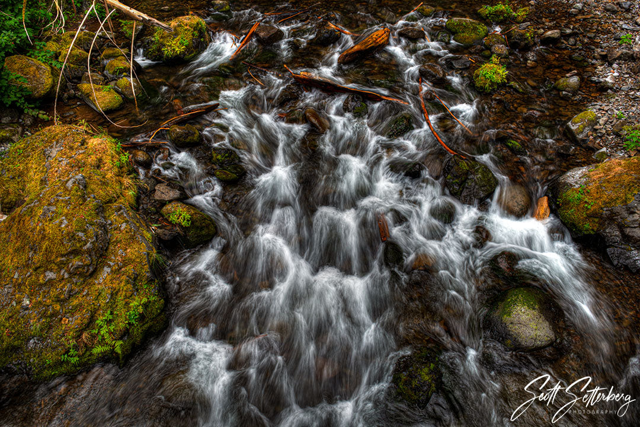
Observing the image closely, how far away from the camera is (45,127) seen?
5344 millimetres

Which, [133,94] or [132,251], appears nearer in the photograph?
[132,251]

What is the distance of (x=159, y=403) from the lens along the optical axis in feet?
11.9

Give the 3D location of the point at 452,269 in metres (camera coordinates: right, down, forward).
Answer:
(2.26, 0.96, 5.08)

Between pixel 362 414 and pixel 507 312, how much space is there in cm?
245

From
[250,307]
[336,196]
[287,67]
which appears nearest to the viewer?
[250,307]

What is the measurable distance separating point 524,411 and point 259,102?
25.0 ft

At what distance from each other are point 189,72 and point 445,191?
284 inches

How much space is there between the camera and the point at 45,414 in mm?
3398

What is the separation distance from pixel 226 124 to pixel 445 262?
5.45 metres

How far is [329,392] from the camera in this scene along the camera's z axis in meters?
4.04

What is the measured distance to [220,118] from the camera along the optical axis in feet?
22.6

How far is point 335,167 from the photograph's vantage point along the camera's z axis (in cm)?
645

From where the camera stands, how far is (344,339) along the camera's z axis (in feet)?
14.8

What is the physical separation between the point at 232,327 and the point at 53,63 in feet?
21.6

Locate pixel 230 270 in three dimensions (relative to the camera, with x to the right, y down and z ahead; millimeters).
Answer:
(-1502, 963, 5016)

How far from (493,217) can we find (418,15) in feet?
25.8

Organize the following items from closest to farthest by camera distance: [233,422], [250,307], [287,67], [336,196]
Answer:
[233,422] → [250,307] → [336,196] → [287,67]

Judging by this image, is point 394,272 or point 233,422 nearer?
point 233,422

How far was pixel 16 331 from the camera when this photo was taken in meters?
3.55

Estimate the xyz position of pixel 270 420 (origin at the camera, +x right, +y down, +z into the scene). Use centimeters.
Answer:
(-63, 264, 381)

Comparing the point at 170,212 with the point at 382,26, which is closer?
the point at 170,212

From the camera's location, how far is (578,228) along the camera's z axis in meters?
5.06
